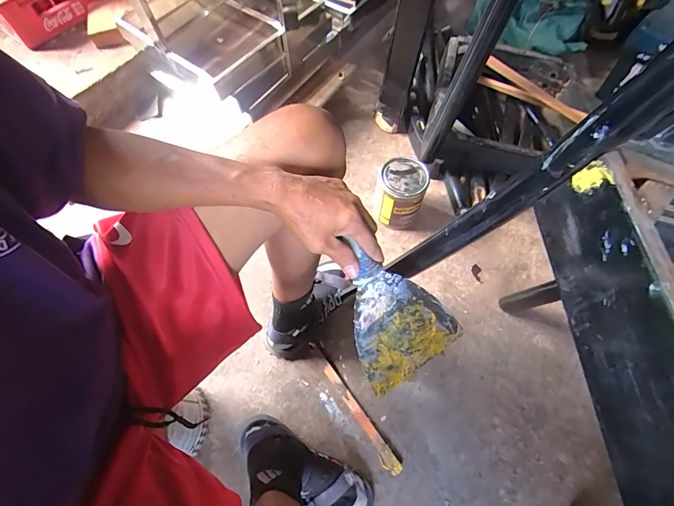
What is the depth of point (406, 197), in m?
0.747
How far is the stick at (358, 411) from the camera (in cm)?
67.1
